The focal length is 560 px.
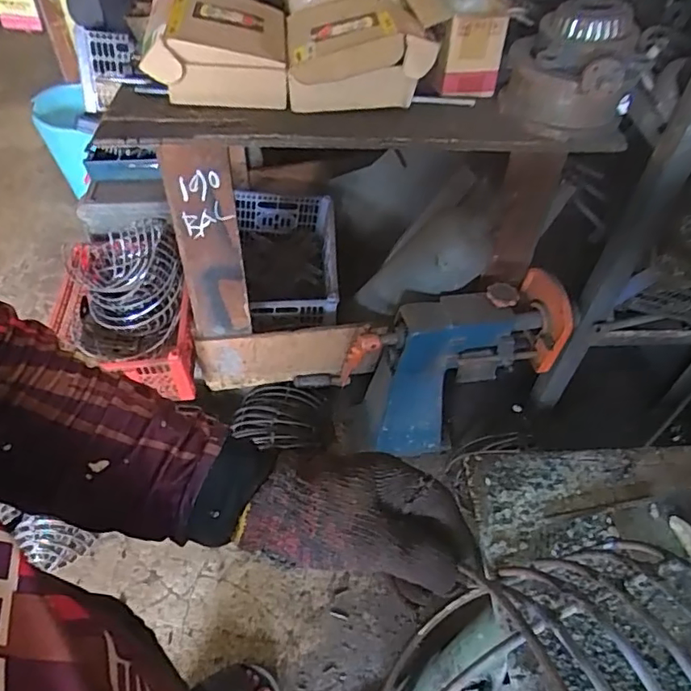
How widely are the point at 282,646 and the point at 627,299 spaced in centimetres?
100.0

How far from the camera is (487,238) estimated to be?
1.086 metres

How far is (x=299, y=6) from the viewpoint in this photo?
1.138 m

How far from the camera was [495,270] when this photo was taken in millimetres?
1283

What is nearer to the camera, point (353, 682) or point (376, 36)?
point (376, 36)

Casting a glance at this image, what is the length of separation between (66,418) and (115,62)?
135.4 centimetres

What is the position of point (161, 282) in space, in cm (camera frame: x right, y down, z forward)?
(-43.5, -15.0, 133.6)

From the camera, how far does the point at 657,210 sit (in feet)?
3.339

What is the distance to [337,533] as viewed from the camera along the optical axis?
1.083 feet

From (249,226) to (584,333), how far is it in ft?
3.193

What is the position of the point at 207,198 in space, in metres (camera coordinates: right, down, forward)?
(-0.253, -0.269, 1.039)

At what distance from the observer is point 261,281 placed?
5.312ft

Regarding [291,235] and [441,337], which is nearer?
[441,337]

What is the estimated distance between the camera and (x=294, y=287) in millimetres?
1576

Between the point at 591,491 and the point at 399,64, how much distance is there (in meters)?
0.771

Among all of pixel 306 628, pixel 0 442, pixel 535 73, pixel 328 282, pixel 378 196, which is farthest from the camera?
pixel 378 196

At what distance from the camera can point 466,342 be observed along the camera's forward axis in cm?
119.3

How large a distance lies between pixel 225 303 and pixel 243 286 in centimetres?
6.5

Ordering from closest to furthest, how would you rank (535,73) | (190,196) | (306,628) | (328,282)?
1. (535,73)
2. (190,196)
3. (306,628)
4. (328,282)

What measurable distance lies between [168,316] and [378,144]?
687mm

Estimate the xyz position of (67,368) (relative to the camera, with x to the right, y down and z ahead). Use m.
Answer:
(-0.164, 0.014, 0.331)

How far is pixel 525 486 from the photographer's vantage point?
40.0 centimetres

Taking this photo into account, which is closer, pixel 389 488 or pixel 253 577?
pixel 389 488
